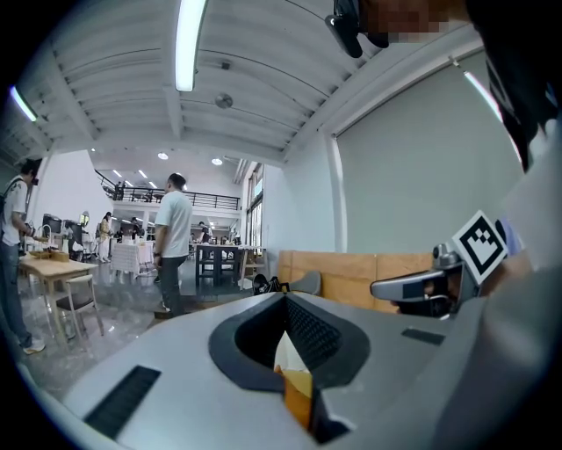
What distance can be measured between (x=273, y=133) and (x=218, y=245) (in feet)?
7.426

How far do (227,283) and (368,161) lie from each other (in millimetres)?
2963

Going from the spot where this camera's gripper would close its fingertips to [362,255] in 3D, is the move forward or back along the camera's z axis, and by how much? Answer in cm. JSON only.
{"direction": "forward", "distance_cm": 89.6}

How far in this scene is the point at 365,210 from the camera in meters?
1.207

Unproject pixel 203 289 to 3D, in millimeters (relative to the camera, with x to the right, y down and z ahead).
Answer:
(-1340, 1105, 1908)

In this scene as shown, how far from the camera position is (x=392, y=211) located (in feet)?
3.170

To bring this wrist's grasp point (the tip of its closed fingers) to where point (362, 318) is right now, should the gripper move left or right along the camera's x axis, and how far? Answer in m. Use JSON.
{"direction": "right", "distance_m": 0.040}

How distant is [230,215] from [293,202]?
4.919 meters

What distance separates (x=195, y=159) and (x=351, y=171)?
22.718 feet

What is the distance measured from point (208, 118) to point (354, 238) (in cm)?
258.0

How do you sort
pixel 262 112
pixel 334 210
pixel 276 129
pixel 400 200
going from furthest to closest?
pixel 276 129 > pixel 262 112 > pixel 334 210 > pixel 400 200

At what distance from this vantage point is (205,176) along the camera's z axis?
569.7 centimetres

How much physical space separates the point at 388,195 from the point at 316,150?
3.740 feet

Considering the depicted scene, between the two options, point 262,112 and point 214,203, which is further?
point 214,203

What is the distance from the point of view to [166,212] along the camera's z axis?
93.3 centimetres

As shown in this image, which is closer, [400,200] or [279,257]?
[400,200]

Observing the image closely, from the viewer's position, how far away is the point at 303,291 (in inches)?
56.48

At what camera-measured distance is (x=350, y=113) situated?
1220mm

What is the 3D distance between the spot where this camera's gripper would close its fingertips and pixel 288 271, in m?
1.964

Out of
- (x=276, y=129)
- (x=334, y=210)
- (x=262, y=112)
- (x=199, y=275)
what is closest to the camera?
(x=334, y=210)

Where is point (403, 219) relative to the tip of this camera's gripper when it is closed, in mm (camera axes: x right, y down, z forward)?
(1002, -97, 763)

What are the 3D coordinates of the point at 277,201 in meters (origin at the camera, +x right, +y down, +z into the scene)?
(-0.092, -0.469, 2.682)

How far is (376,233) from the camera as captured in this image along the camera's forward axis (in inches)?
42.89

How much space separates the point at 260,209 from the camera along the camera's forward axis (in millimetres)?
4716

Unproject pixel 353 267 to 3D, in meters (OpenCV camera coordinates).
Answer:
(0.632, 0.385, 1.062)

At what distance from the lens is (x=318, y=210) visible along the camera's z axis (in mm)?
1592

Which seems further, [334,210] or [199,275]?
[199,275]
